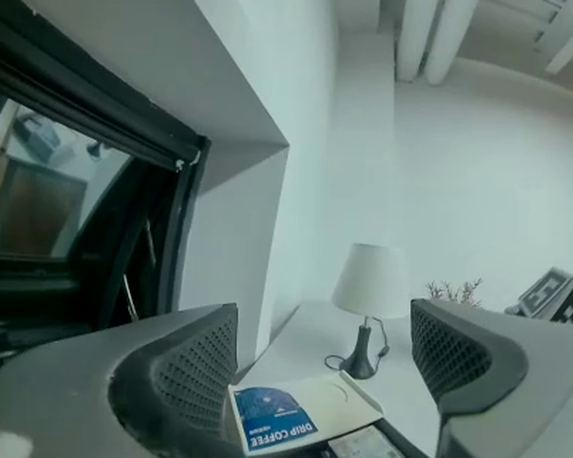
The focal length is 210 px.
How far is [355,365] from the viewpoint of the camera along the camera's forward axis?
0.536 metres

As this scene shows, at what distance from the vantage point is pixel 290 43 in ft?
1.422

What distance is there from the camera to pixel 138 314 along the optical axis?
63.9 centimetres

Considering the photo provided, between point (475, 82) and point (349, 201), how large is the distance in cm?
141.8

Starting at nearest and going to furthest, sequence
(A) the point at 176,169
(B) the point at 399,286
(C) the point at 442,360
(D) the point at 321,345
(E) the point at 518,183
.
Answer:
(C) the point at 442,360 → (B) the point at 399,286 → (A) the point at 176,169 → (D) the point at 321,345 → (E) the point at 518,183

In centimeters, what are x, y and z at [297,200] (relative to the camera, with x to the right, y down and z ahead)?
(3.7, -9.9, 74.9)

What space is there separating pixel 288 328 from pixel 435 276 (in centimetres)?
91.6

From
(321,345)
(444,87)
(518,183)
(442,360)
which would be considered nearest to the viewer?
(442,360)

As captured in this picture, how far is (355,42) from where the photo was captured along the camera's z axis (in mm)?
1123

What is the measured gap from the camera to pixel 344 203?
3.779 ft

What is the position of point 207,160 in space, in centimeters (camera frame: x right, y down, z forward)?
(-26.0, -21.3, 66.0)

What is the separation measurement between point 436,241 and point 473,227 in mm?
271

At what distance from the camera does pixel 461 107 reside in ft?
3.463

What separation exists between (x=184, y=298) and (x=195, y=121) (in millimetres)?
527

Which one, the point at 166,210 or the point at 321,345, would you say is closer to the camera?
the point at 166,210

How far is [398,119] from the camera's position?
3.930 feet

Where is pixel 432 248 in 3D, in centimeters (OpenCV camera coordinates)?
(85.5, 14.6, 111.4)

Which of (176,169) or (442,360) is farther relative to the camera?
(176,169)

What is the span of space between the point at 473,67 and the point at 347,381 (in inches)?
83.95

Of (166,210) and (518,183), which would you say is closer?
(166,210)

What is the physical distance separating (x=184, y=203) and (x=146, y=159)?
18.0 centimetres

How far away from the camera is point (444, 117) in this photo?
1.099m

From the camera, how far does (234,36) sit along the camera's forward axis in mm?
247
